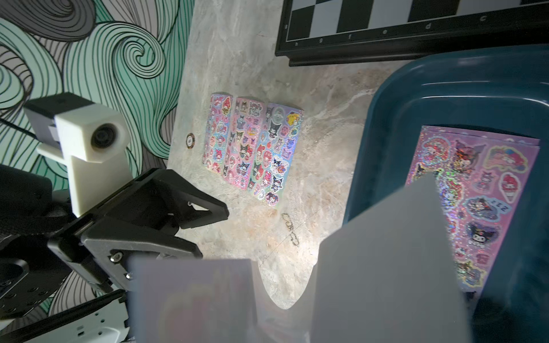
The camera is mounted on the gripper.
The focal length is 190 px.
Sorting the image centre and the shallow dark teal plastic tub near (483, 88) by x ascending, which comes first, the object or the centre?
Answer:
the centre
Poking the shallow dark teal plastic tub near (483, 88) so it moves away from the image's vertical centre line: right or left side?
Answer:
left
